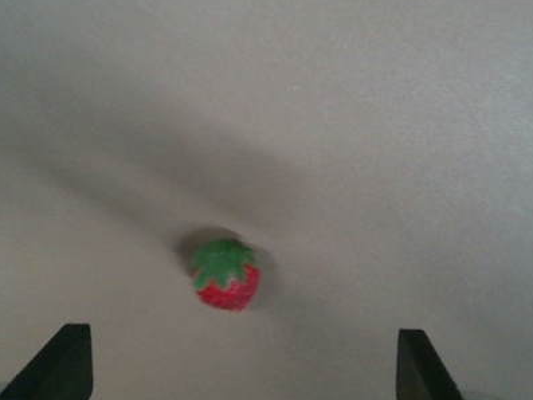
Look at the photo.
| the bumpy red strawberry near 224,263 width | 0.03 m |
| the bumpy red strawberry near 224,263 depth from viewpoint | 0.23 m |
